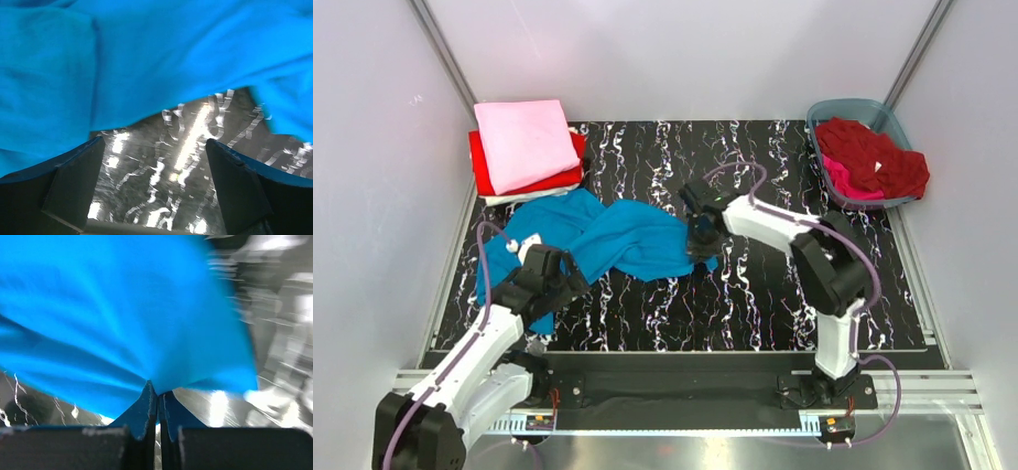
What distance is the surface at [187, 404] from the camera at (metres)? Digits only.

0.188

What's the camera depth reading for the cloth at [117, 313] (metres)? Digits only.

0.147

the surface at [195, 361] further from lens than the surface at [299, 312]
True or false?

true

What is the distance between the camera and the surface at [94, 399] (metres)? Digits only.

0.188

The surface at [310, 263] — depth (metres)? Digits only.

0.110

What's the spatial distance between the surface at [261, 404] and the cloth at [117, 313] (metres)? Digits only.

0.123

